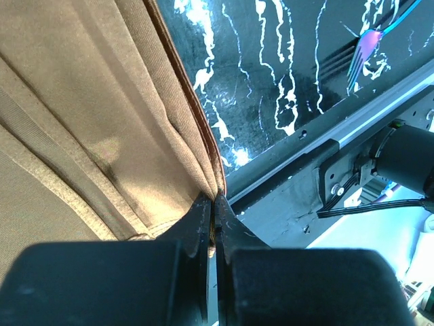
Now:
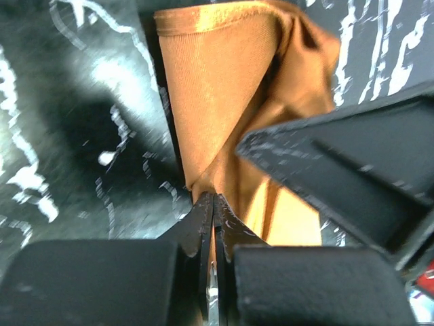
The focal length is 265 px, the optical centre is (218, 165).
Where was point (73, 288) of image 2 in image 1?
on the gripper
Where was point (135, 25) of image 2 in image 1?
out of view
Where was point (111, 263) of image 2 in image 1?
on the gripper
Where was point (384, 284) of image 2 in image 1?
on the gripper
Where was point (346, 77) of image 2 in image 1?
out of view
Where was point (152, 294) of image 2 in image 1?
on the gripper
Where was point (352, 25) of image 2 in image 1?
out of view
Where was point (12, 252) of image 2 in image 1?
on the gripper
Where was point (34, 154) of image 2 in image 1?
out of view
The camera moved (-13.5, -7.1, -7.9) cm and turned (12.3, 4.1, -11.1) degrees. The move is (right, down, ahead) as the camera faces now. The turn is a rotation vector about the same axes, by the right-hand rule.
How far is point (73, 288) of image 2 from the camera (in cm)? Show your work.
In image 1: it moves with the camera, so can't triangulate
Estimated depth ~ 3.0 cm
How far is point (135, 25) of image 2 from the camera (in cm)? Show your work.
In image 1: out of view, so can't triangulate
Estimated depth ~ 10.6 cm
